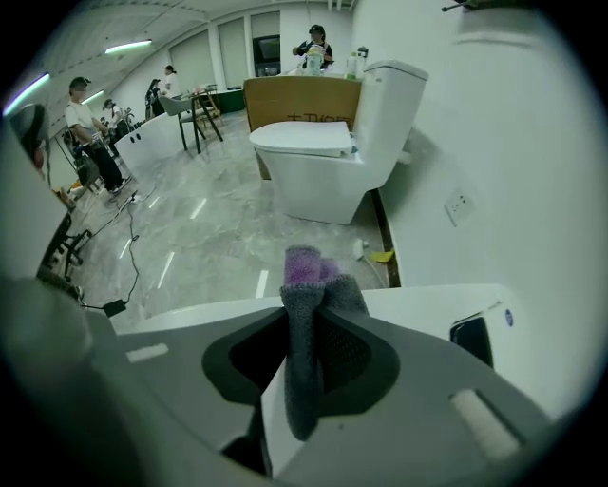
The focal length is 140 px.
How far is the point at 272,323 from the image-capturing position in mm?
77

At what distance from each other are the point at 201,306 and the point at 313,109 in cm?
90.0

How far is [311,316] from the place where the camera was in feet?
0.308

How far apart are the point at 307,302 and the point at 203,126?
3.657m

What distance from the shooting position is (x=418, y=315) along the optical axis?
0.103 metres

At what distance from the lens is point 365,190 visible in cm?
55.9

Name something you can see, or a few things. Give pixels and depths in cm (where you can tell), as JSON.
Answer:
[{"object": "cloth", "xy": [305, 285], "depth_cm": 9.6}, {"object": "cardboard box", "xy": [298, 95]}]

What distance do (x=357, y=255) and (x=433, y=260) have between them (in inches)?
13.81

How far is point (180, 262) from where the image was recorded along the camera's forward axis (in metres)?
0.649

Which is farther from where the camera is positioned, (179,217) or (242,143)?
(242,143)

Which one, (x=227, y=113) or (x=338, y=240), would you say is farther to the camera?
(x=227, y=113)

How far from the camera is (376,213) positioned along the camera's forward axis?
86.6 centimetres

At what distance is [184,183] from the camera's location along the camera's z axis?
105.4 cm

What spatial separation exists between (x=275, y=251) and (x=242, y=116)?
3.354 m

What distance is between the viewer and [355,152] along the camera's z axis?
1.585ft

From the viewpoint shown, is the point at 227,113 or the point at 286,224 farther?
the point at 227,113

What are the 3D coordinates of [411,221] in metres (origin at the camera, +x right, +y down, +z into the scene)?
(0.455, -0.067, 0.514)

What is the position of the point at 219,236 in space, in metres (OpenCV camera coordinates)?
(-0.468, -0.005, 0.748)
